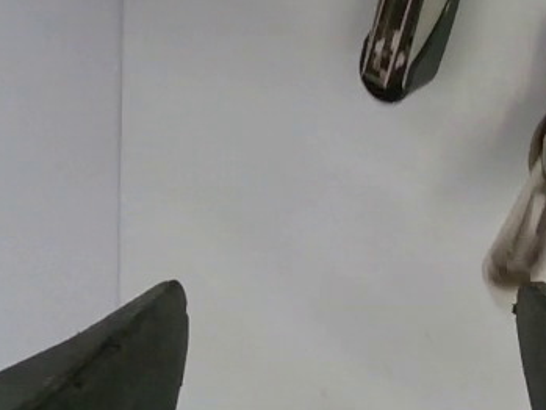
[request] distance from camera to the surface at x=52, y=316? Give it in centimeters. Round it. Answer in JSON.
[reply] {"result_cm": 56}
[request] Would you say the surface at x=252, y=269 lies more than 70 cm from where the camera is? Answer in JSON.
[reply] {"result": false}
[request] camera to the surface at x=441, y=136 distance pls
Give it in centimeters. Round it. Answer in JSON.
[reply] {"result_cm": 30}
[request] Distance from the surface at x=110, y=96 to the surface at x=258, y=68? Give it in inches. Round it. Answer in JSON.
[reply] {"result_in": 6}
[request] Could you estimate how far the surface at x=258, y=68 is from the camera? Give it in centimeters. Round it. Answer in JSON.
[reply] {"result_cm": 37}
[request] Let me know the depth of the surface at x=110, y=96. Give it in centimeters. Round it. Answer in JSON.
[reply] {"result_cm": 48}
